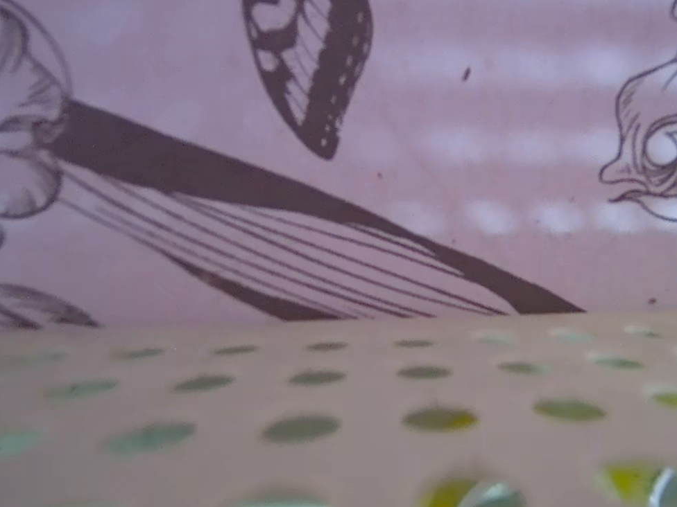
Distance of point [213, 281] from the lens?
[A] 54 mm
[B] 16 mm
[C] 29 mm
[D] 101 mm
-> [D] 101 mm
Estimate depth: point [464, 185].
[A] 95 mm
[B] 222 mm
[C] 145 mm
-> [A] 95 mm
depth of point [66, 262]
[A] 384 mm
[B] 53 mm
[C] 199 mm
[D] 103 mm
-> [D] 103 mm
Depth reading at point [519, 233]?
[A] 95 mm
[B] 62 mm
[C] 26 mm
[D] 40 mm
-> [A] 95 mm
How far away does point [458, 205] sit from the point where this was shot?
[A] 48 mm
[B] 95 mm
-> [B] 95 mm
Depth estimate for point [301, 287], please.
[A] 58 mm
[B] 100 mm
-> [B] 100 mm
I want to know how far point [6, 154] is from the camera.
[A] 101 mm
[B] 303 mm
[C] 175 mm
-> [A] 101 mm
